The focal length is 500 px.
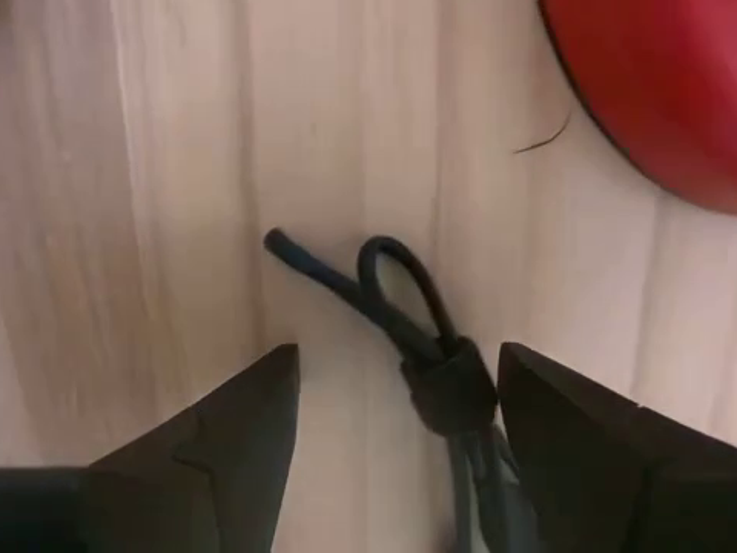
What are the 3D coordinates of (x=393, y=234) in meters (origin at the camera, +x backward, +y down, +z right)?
(-0.107, -0.009, 0.005)

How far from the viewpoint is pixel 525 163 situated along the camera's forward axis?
0.11 m

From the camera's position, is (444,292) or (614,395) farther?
(444,292)

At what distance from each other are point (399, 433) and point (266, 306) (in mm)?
45

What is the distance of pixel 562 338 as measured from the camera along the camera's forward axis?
0.401 ft

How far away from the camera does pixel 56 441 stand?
0.333ft

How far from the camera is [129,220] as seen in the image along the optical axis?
0.10 meters

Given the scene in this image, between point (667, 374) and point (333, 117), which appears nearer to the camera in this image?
point (333, 117)

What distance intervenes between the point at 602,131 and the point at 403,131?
45 mm

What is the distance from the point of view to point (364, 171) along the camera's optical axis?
0.337ft

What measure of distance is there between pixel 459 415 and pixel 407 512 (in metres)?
0.04

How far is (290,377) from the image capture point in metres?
0.09

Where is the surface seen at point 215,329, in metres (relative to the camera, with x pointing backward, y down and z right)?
(-0.104, 0.011, -0.032)

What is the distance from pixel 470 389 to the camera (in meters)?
0.11

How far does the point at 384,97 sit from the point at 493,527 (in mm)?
101

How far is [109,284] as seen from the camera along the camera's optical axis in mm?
97

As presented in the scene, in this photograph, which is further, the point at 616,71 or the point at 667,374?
the point at 667,374

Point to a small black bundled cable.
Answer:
(439, 369)
